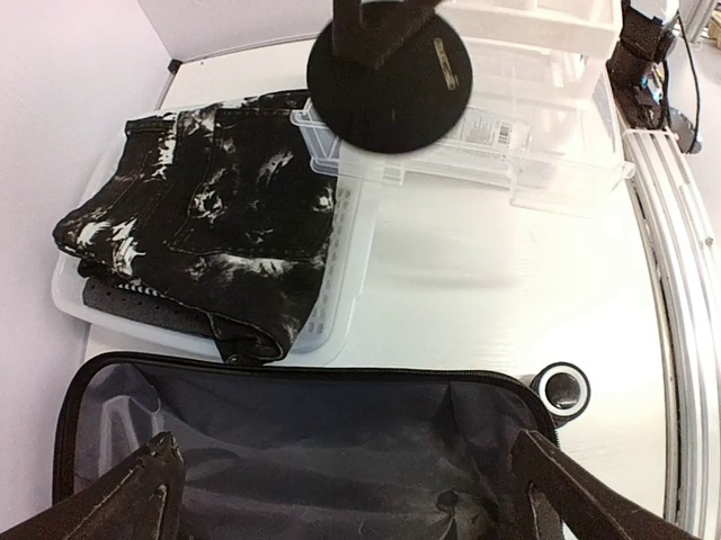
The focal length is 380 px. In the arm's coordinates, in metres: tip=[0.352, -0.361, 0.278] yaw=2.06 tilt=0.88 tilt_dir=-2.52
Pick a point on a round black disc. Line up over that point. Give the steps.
Round black disc: at (394, 95)
Spot straight below the gripper: (394, 436)
Offset right in the image ≈ 0.019 m
Offset up in the image ≈ 0.106 m
Image right, in the arm's axes = (cos(yaw), sin(yaw)) = (cos(2.06), sin(2.06)) = (-0.470, 0.883)
Image up, in the arm's axes = (-sin(yaw), cos(yaw)) = (-0.883, -0.470)
Move = offset right * image right + offset up * image up = 0.019 * (-0.470, 0.883) + 0.106 * (-0.883, -0.470) = (-0.103, -0.033) m
New position = tip + move = (0.352, -0.361) + (-0.103, -0.033) = (0.249, -0.394) m
Length of the move = sqrt((-0.103)^2 + (-0.033)^2) = 0.108 m
Lined up before the move (within 0.02 m)? 0.108 >= 0.02, so no
